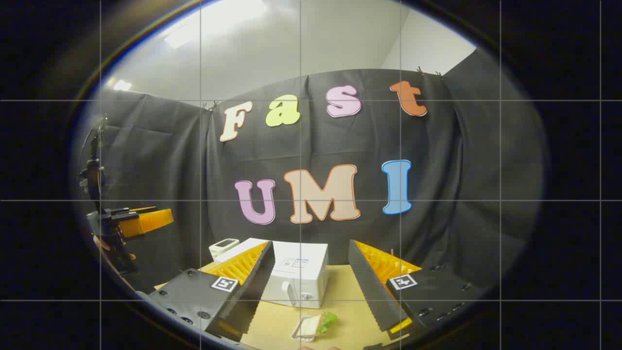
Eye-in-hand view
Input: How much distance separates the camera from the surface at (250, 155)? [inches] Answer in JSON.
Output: {"estimate_in": 34.5}
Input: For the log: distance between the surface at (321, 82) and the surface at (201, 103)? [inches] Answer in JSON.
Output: {"estimate_in": 41.9}
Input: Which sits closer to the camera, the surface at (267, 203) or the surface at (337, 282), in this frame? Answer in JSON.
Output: {"estimate": "surface at (337, 282)"}
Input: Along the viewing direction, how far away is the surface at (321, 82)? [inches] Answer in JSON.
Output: {"estimate_in": 30.5}
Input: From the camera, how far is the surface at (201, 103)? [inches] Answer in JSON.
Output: {"estimate_in": 38.0}
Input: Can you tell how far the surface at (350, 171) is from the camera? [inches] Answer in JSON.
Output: {"estimate_in": 28.9}
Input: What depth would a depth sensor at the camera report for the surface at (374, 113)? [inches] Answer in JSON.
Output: {"estimate_in": 27.7}
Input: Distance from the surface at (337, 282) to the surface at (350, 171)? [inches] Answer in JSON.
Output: {"estimate_in": 25.0}
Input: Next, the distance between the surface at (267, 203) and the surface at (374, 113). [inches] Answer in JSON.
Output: {"estimate_in": 31.8}
